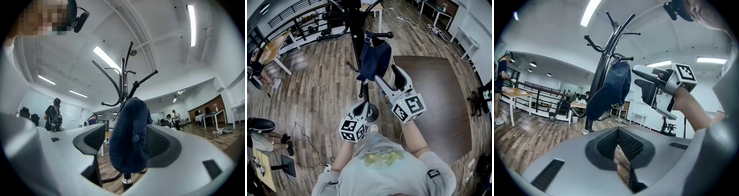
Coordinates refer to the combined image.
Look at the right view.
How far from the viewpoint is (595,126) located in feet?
6.958

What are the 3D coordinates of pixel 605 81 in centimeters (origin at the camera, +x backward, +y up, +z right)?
(-17.3, 5.1, -3.5)

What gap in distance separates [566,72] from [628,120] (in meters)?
6.055

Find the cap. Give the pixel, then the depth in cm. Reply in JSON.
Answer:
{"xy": [608, 89], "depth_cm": 17.0}

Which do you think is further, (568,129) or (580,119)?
(580,119)

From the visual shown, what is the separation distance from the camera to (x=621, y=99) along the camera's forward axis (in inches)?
7.74

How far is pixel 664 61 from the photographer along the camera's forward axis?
146.1 cm

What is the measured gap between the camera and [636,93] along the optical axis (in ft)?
13.018

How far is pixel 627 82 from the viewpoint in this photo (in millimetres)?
217

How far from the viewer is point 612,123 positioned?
3001mm

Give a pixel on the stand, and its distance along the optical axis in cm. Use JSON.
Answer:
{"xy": [598, 72], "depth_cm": 23.4}

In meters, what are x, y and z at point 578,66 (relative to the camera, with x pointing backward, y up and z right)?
(-1.852, 1.226, -1.502)

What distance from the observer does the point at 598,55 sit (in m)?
2.229

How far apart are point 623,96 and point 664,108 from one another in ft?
0.434

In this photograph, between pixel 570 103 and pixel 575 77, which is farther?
pixel 575 77

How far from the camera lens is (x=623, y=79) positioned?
0.578 ft

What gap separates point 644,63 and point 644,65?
0.299ft

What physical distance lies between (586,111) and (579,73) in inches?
214.69

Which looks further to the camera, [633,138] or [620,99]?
[620,99]
